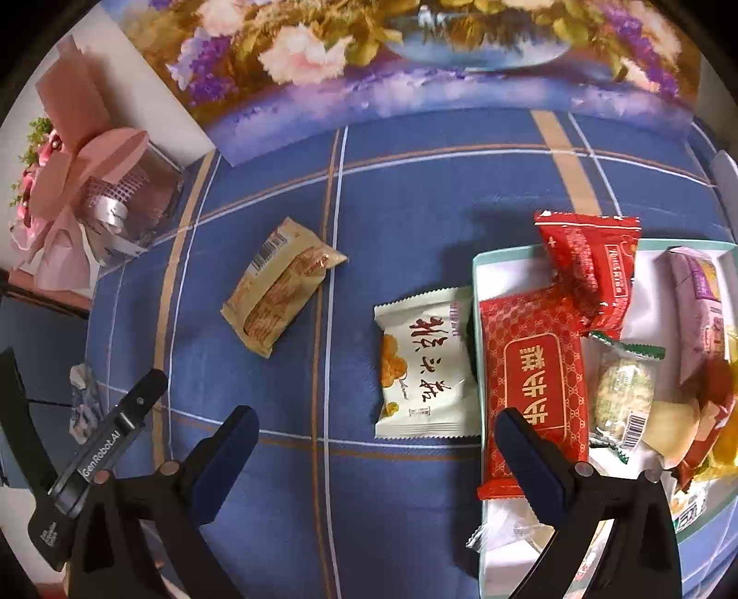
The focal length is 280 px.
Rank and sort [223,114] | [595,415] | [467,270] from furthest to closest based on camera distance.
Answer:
[223,114], [467,270], [595,415]

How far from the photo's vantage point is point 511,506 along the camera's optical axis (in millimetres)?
113

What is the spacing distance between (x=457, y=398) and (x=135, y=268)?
0.491 m

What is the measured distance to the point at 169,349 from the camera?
0.856ft

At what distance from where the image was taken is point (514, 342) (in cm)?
14.2

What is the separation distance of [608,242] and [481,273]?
0.266ft

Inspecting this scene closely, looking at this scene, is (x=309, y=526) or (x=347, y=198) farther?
(x=347, y=198)

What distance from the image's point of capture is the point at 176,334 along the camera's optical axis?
0.856 ft

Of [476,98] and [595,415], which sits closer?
[595,415]

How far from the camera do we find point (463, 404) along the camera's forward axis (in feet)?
0.510

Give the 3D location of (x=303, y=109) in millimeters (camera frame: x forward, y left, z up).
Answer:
(222, 72, 221)

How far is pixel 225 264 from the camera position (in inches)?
10.00

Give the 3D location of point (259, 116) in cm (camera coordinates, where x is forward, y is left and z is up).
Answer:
(22.5, 12.2, 22.4)

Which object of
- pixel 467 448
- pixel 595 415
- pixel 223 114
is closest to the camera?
pixel 595 415

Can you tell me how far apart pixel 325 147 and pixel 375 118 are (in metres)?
0.060

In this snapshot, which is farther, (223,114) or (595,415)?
(223,114)

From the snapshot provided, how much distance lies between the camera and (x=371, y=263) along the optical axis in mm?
204

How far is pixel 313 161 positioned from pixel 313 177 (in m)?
0.024

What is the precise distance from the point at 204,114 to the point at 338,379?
0.320 m

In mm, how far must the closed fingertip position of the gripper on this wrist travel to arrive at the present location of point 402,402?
38

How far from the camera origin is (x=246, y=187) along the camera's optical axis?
0.891 feet

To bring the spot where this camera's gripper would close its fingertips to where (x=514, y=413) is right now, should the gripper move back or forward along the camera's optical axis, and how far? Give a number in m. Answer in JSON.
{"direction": "back", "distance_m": 0.039}

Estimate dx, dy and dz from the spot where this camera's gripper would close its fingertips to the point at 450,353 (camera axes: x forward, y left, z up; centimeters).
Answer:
(2.8, -4.3, 2.0)

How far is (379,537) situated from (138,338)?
37.9 cm

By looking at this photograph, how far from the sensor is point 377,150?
225 mm

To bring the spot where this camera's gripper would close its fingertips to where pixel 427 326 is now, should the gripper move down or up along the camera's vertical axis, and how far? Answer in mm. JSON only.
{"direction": "up", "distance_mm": 35}

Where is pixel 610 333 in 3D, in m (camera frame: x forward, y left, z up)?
(0.137, -0.154, -0.006)
